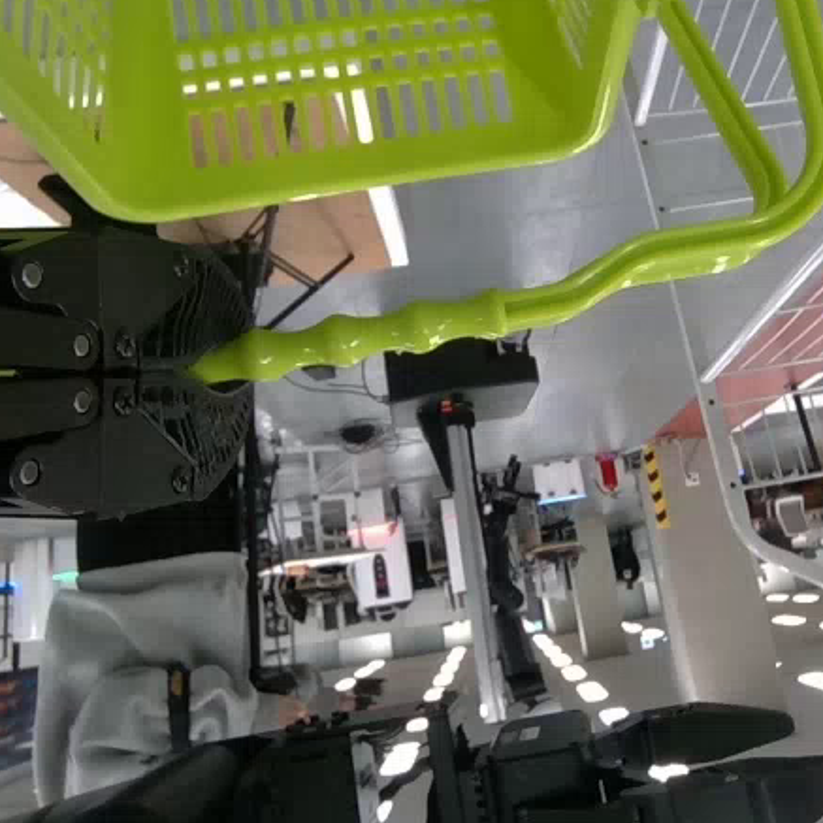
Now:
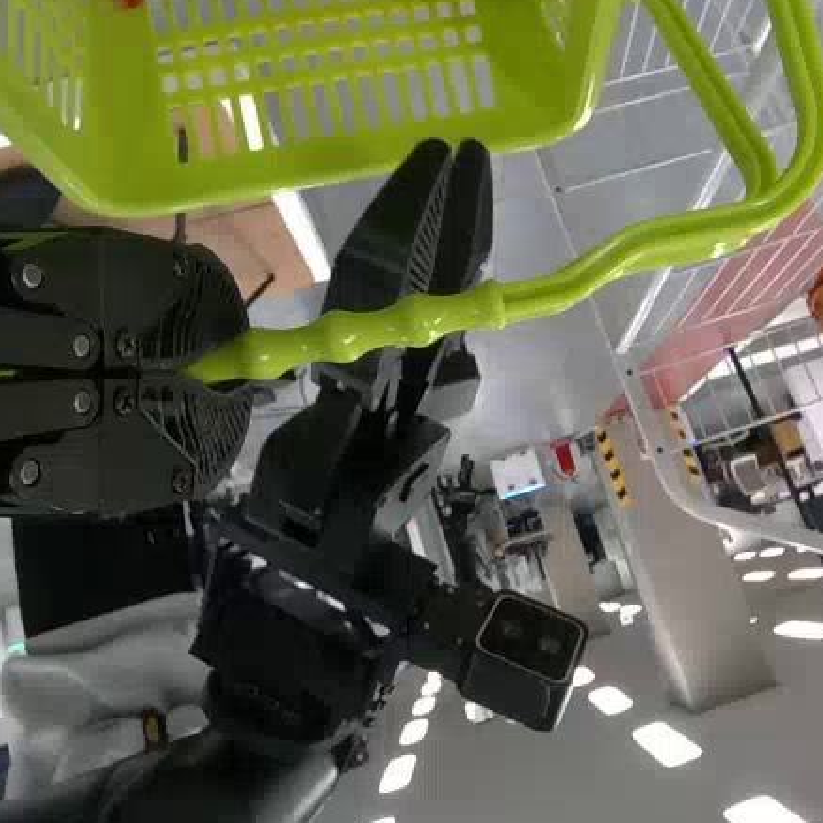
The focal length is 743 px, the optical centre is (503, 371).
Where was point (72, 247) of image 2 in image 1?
on the gripper
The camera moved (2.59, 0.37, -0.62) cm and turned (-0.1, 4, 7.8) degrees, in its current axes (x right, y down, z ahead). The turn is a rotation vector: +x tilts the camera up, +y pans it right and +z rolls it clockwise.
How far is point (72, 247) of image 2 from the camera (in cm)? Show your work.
Match in image 1: it moves with the camera, so can't triangulate
Depth ≈ 13.3 cm
